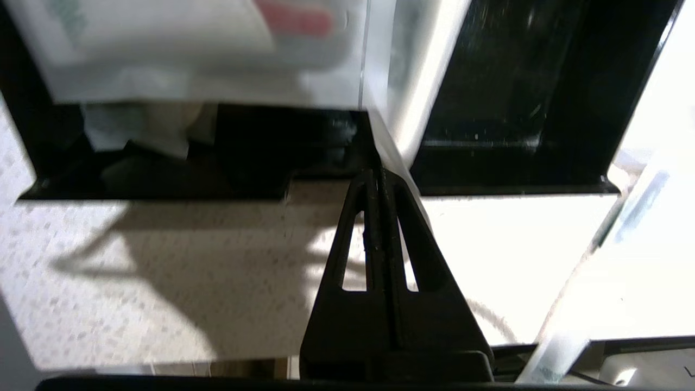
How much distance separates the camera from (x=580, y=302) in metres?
0.234

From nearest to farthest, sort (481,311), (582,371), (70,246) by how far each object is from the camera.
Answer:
(70,246)
(481,311)
(582,371)

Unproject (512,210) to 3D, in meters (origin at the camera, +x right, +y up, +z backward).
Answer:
(0.092, -0.006, -0.196)

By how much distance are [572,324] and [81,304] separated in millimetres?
306

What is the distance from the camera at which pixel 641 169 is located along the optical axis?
198 millimetres

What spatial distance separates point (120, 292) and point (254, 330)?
3.00 inches

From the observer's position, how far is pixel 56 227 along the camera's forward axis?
17.1 centimetres

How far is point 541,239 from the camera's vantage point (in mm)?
207

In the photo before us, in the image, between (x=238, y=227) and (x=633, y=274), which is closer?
(x=238, y=227)

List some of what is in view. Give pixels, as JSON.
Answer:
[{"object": "long white packet", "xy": [417, 82]}, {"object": "black box", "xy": [488, 108]}]

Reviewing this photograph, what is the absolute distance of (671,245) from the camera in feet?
0.732

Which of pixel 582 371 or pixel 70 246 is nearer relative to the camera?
pixel 70 246

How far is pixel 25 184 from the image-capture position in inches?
6.34

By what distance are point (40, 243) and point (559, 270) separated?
0.949 ft

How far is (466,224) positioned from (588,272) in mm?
98

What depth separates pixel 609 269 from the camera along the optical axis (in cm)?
22.5

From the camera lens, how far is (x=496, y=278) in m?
0.216

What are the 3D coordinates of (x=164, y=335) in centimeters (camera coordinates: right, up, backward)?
(-10.7, -8.0, -20.6)
